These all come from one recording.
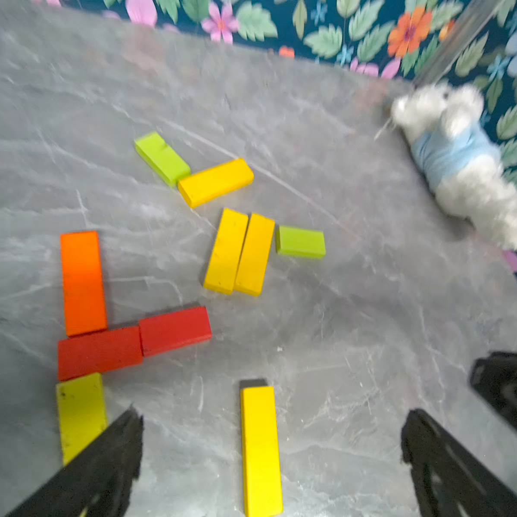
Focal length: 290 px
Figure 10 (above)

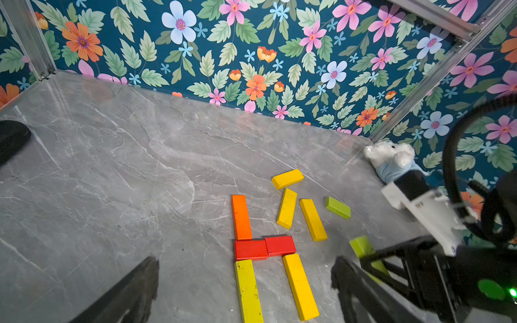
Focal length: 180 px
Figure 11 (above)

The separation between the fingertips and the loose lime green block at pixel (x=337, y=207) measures 42.5 cm.
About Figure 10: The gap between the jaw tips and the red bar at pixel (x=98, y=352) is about 20.6 cm.
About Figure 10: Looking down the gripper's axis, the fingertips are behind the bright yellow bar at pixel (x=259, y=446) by 9.3 cm.
